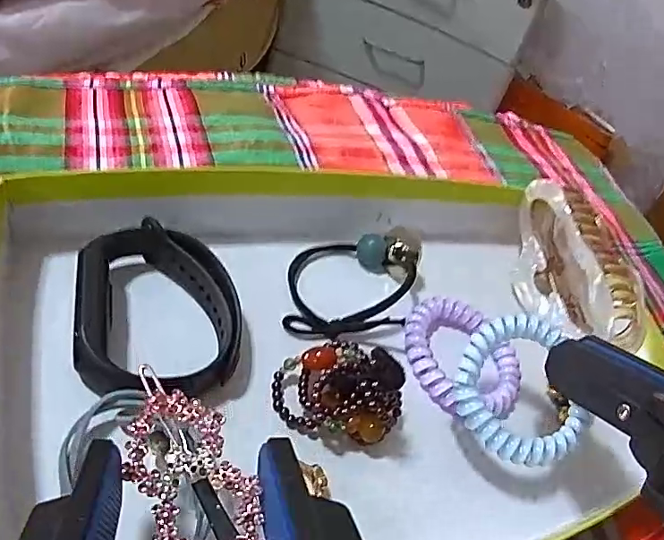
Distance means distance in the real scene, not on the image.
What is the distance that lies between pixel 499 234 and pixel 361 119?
0.324 feet

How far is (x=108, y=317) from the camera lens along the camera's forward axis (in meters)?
0.160

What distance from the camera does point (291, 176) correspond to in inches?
8.17

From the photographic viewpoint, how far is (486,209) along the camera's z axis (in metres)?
0.263

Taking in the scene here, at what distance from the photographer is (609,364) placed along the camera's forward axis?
6.37 inches

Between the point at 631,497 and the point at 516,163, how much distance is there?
9.43 inches

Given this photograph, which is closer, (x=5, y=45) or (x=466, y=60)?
(x=5, y=45)

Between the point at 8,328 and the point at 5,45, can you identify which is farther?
the point at 5,45

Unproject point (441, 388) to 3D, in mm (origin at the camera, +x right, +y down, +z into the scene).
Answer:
(41, 42, 195)

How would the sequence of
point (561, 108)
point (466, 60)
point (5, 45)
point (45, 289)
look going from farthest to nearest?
point (561, 108), point (466, 60), point (5, 45), point (45, 289)

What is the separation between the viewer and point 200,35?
652mm

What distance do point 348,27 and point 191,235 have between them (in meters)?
0.732

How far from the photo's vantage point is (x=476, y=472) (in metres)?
0.182

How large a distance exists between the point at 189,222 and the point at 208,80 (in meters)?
0.131

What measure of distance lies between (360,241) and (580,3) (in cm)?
119.6

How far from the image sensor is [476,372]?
0.597ft

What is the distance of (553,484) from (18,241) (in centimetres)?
21.9

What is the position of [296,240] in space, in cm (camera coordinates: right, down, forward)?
(-1.4, -1.2, 22.4)

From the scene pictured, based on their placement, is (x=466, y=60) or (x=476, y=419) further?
(x=466, y=60)

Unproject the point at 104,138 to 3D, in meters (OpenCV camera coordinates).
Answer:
(-0.100, -0.061, 0.228)

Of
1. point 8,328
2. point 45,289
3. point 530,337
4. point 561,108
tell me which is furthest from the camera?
point 561,108

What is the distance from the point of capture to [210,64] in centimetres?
71.1

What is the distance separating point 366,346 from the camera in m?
0.201
